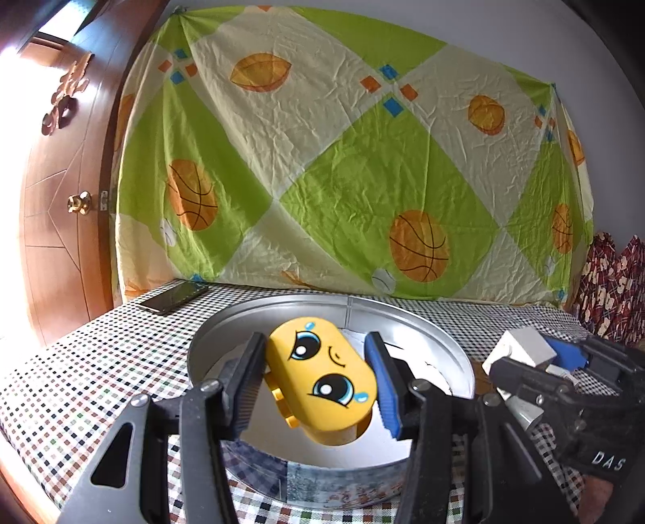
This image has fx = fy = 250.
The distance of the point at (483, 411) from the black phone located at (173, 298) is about 49.0 cm.
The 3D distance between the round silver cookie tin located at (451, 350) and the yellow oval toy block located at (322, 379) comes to 18.8 cm.
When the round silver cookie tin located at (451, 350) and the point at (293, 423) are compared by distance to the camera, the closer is the point at (293, 423).
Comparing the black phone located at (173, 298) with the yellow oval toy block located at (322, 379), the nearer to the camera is the yellow oval toy block.
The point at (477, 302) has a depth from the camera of 54.6 cm.
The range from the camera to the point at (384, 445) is 16.4 cm.
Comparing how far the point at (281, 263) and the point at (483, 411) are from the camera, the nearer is the point at (483, 411).
